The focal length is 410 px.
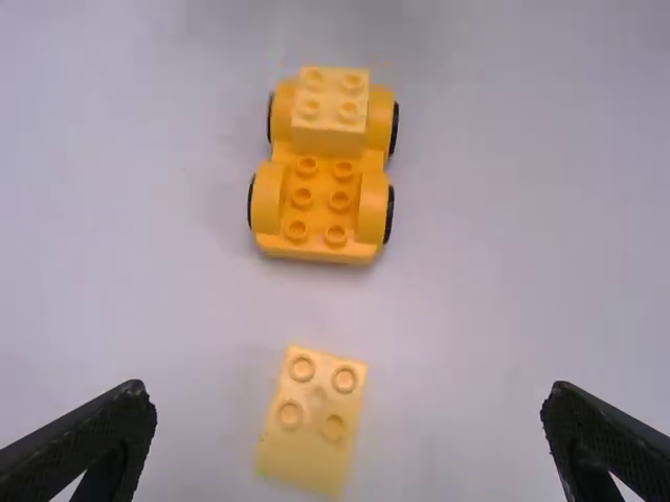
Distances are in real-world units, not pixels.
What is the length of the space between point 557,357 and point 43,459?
0.178 metres

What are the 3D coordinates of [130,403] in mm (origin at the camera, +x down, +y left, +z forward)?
(31, 45, 85)

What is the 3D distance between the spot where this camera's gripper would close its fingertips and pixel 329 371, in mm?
55

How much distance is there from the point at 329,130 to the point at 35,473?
14.3 centimetres

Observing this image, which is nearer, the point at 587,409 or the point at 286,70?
the point at 587,409

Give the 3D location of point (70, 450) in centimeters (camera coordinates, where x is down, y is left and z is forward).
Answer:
(3.3, 4.6, 6.7)

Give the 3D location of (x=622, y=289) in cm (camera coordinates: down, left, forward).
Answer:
(1.6, -12.9, 18.7)

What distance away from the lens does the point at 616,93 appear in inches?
9.21

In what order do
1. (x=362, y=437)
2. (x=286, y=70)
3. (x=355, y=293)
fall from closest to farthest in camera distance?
(x=362, y=437) < (x=355, y=293) < (x=286, y=70)

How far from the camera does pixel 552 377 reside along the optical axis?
0.171 meters

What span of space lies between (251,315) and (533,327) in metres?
0.123

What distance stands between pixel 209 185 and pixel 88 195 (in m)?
0.059

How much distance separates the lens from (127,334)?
17.2 cm

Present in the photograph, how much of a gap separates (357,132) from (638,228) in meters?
0.148

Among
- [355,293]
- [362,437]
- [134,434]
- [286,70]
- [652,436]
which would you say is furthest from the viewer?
[286,70]

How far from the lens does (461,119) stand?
8.76 inches

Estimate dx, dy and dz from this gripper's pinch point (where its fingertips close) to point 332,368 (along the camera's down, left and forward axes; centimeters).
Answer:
(0.7, 0.5, 5.5)

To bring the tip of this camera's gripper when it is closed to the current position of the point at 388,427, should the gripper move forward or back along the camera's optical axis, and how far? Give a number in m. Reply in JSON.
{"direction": "forward", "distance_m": 0.067}

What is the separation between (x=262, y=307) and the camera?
7.02 inches

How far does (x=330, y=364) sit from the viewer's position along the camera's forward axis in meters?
0.150

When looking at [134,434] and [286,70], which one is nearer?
[134,434]

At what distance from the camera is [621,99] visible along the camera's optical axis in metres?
0.232

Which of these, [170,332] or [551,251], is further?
[551,251]

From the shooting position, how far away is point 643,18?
0.259 metres

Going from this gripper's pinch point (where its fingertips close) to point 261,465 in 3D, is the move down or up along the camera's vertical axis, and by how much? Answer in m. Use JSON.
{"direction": "down", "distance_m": 0.039}

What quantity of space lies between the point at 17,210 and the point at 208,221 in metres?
0.092

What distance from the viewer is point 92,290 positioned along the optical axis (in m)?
0.179
